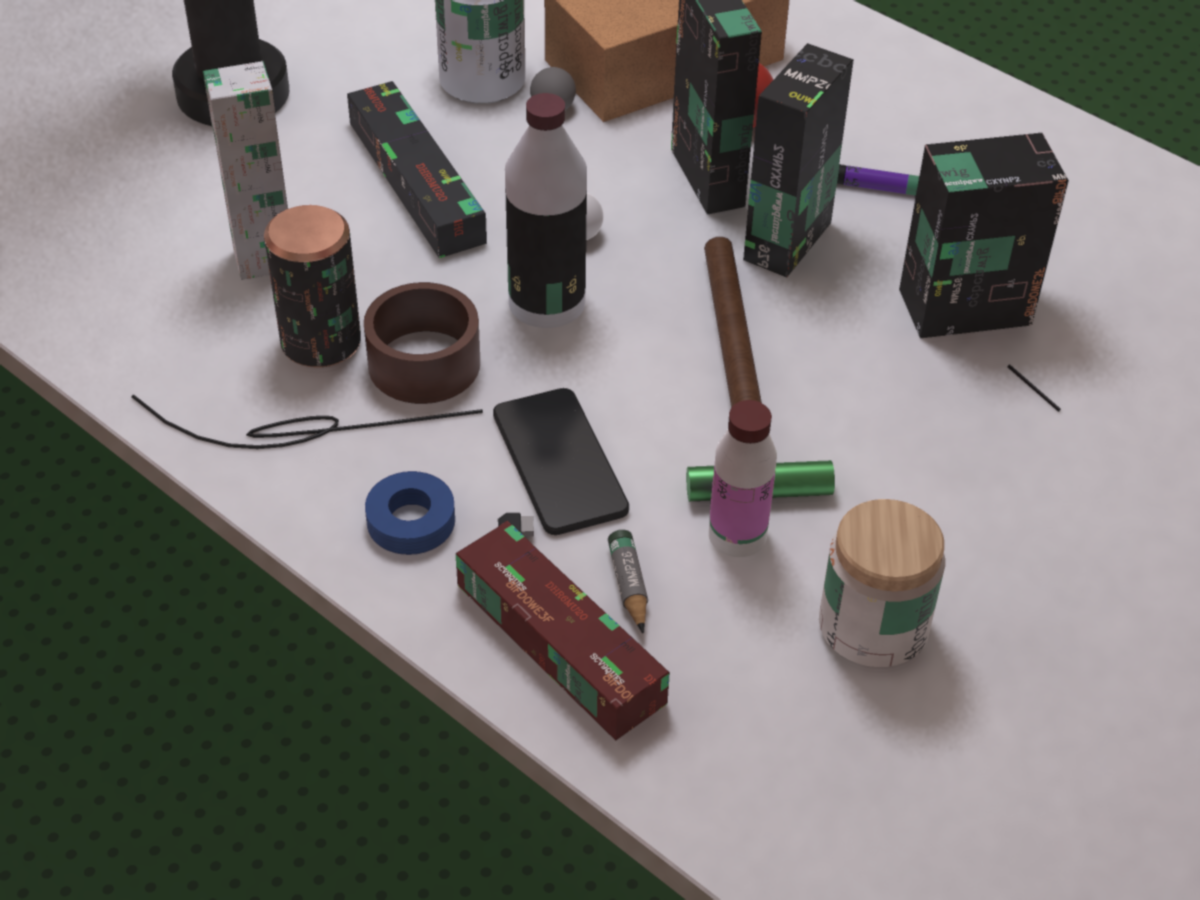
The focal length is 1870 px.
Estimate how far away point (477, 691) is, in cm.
129.9
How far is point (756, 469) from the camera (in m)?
1.318
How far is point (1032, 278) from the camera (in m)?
1.519
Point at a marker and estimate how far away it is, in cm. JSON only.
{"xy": [629, 575], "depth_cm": 134.7}
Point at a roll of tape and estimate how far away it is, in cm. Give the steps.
Location: (415, 530)
Opposite edges: (366, 515), (454, 510)
Span in pixels = √((454 - 366)² + (515 - 510)²) = 88 px
Actual span ≈ 6.5 cm
Distance = focal length · actual span / span in pixels = 1870 · 6.5 / 88 = 138.1 cm
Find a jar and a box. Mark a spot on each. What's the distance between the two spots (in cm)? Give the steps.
Jar: at (882, 583), depth ≈ 124.9 cm
Box: at (562, 630), depth ≈ 128.8 cm
Difference in the image plane ≈ 21.8 cm
Depth difference = 128.8 - 124.9 = 3.9 cm
Straight-line distance = √(difference in the image plane² + depth difference²) = √(21.8² + 3.9²) = 22.1 cm
